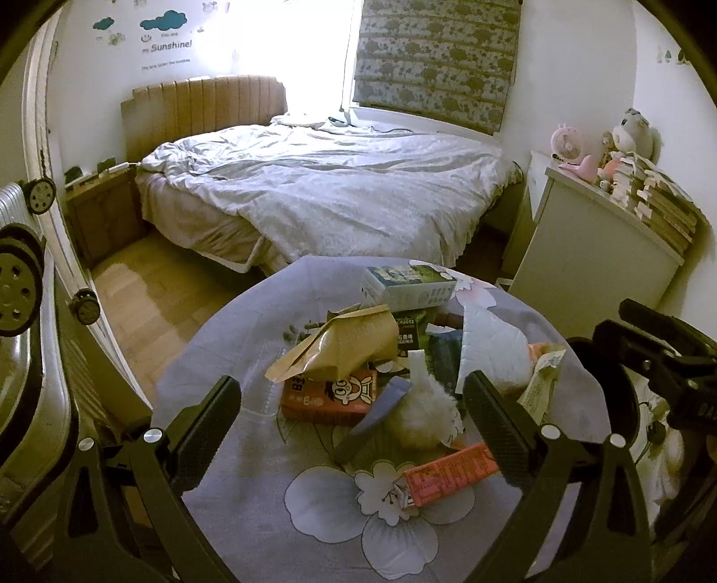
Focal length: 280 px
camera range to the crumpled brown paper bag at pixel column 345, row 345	9.7 in
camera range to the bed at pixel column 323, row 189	33.9 in
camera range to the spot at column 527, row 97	45.2 in
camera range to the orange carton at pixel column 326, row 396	9.3 in
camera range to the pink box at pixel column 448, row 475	6.7 in
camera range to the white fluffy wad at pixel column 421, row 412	8.4 in
